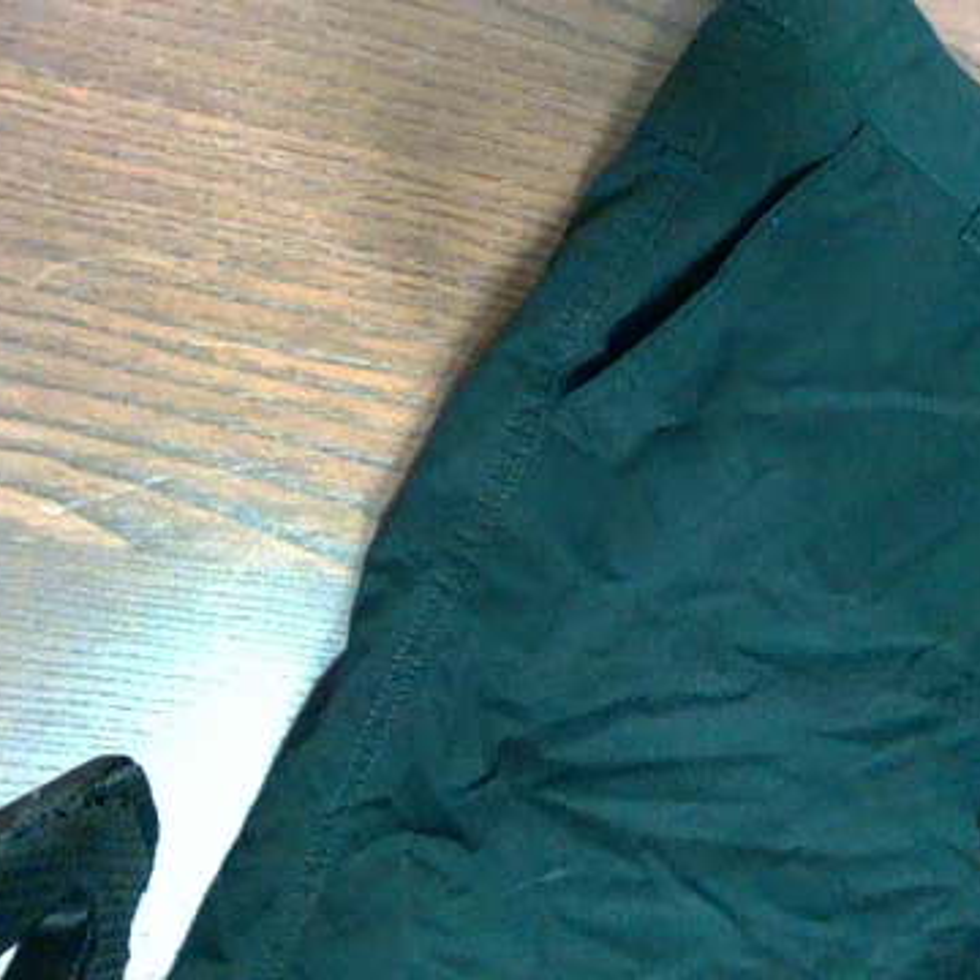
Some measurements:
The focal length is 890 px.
**Question:** Operator check: the dark fabric located at (793, 562) left or right of TCP? Reply in plain English.
**Answer:** For alignment with the dark fabric located at (793, 562), the direction of travel is right.

**Question:** Along the gripper's forward direction, how far do the fingertips have left to the dark fabric located at (793, 562)? Reply in plain English.
**Answer:** The forward offset of the dark fabric located at (793, 562) from the gripper's fingertips along the tool axis is 209 millimetres.

